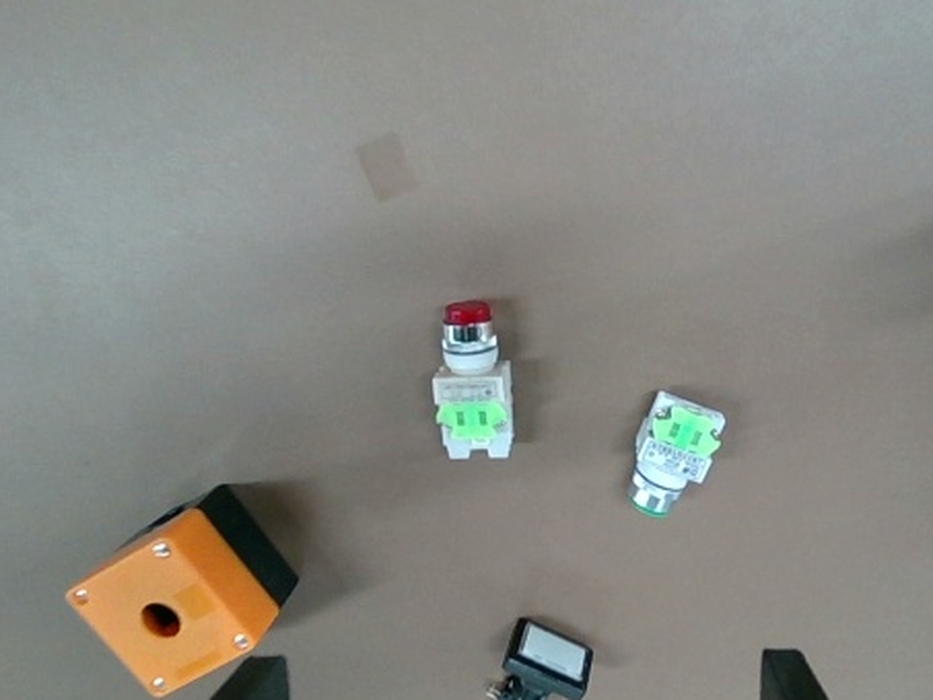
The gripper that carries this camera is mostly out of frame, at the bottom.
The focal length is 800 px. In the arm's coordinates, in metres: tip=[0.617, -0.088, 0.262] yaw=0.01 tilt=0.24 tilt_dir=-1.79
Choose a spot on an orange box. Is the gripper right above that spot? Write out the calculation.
Orange box: at (196, 587)
Where the gripper would land: (589, 323)
Error right in the picture ≈ -0.202 m
Error up in the picture ≈ -0.123 m
Picture right, in the arm's axes = (cos(yaw), sin(yaw)) = (cos(0.01), sin(0.01)) = (1.000, 0.010)
Picture up, in the arm's axes = (-sin(yaw), cos(yaw)) = (-0.010, 1.000)
Move = error right * picture right + error up * picture up = -0.202 * (1.000, 0.010) + (-0.123) * (-0.010, 1.000) = (-0.201, -0.125) m
Goal = tip + move = (0.617, -0.088) + (-0.201, -0.125) = (0.416, -0.213) m
Distance to move = sqrt((-0.201)^2 + (-0.125)^2) = 0.237 m
Lined up (within 0.02 m)? 0.237 >= 0.02, so no
